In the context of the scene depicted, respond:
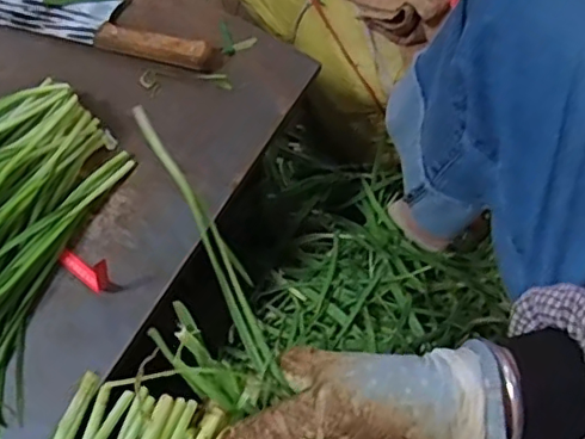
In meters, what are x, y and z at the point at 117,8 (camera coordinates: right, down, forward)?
(-0.174, -0.211, 0.676)

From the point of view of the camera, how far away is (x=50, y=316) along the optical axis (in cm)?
59.3

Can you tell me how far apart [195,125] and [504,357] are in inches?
16.03

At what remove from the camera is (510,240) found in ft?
1.770

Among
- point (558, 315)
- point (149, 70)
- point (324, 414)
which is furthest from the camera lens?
point (149, 70)

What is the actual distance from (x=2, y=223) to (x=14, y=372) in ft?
0.409

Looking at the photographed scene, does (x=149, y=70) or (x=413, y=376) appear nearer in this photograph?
(x=413, y=376)

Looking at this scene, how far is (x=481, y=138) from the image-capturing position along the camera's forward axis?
1.731ft

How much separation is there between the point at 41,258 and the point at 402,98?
0.413m

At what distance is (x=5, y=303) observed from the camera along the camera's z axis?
57.3cm

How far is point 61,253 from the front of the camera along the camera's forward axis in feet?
1.988

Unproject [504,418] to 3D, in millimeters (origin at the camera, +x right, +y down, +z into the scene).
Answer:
(106, 99, 342)

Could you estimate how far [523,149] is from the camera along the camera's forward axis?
1.648 feet

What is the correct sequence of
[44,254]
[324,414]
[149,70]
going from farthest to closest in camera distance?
[149,70]
[44,254]
[324,414]

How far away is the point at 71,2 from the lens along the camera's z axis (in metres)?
0.676

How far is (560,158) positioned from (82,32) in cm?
45.6

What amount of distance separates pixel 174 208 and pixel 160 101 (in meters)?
0.117

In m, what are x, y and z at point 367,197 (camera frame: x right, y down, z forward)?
(0.094, -0.028, 0.846)

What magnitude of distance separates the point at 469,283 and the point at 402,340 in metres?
0.133

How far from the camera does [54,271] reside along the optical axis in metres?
0.602

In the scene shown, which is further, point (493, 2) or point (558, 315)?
point (493, 2)

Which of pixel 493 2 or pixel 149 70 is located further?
pixel 149 70

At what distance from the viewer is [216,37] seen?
2.236ft
